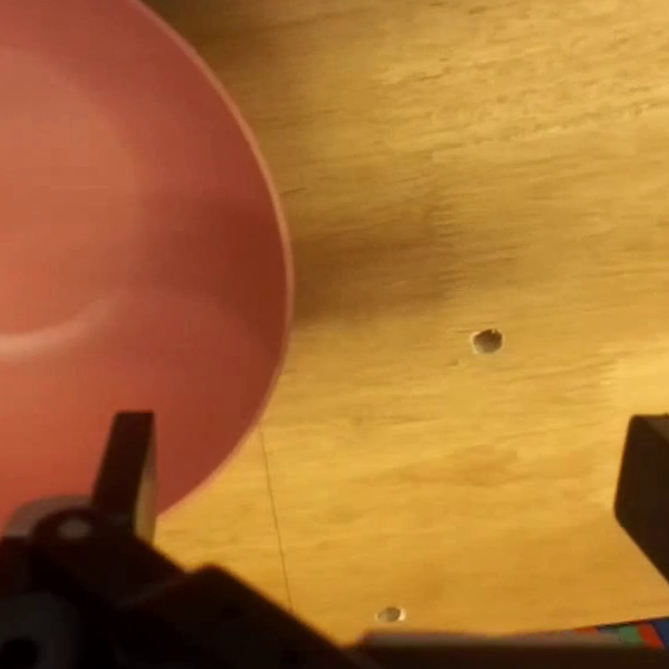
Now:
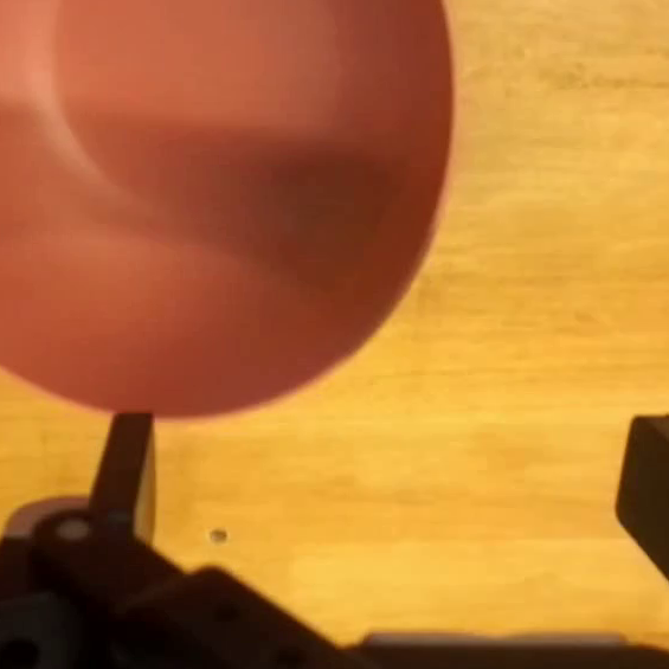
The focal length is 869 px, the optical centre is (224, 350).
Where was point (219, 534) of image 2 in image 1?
[492, 336]
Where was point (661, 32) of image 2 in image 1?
out of view
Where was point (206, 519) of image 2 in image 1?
[471, 312]
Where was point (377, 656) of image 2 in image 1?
on the gripper
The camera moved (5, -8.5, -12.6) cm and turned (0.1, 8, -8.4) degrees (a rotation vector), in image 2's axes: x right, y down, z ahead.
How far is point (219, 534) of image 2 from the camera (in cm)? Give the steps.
In image 1: (492, 336)
Lens distortion: small
With the camera's turn undone = (492, 336) rotated by (-0.1, -8, 8.4) degrees = (363, 367)
Parallax in y = 367 - 534 = -167 px
Pixels from centre = 367 - 350 = 17 px
Depth = (focal length * move down - pixels from centre * move ahead) / parallax = (869 * (-8.5) - 17 * (-12.6)) / (-167) = (-7386.5 - (-214.2)) / (-167) = -7172.3 / (-167) = 42.9 cm
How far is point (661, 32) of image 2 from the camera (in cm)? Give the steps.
In image 1: out of view, so can't triangulate
Depth by eye ~ 30.3 cm
